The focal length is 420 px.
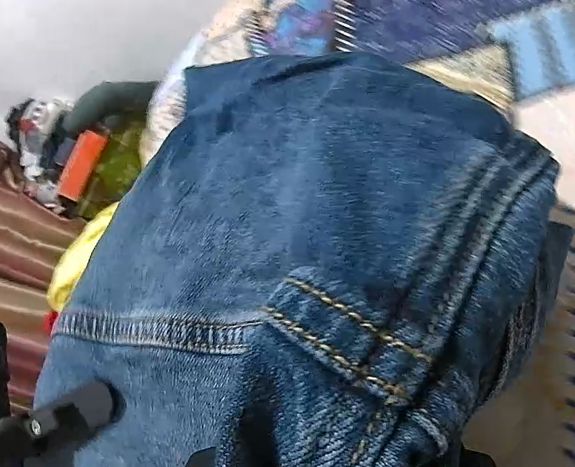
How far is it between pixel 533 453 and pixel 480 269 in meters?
0.095

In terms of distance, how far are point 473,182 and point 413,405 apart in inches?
2.20

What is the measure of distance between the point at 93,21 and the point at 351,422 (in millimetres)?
1826

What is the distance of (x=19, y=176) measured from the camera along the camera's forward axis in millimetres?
1853

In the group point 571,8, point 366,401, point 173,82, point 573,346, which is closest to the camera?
point 366,401

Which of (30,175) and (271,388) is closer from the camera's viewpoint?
(271,388)

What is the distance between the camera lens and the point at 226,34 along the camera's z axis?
1.969 feet

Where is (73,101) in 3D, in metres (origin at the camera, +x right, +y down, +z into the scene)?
(-1.018, -0.664, 1.738)

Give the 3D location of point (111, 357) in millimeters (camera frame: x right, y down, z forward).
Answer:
(-74, 48, 155)

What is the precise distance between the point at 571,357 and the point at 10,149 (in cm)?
241.9

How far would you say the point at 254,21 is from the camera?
22.42 inches

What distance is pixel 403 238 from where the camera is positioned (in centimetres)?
8.9

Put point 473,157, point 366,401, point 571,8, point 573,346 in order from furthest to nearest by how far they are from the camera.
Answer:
point 571,8
point 573,346
point 473,157
point 366,401

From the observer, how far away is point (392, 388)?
71 millimetres

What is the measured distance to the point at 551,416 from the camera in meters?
0.122

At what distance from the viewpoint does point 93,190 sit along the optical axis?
163.0 centimetres

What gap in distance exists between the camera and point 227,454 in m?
0.068

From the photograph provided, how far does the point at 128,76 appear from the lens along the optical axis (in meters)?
1.672

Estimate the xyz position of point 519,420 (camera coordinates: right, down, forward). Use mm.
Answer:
(90, 70, 131)

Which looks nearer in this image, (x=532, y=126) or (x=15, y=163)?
(x=532, y=126)

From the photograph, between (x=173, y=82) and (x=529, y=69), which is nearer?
(x=529, y=69)

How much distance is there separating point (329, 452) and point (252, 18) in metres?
0.629

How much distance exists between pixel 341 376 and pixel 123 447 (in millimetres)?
104
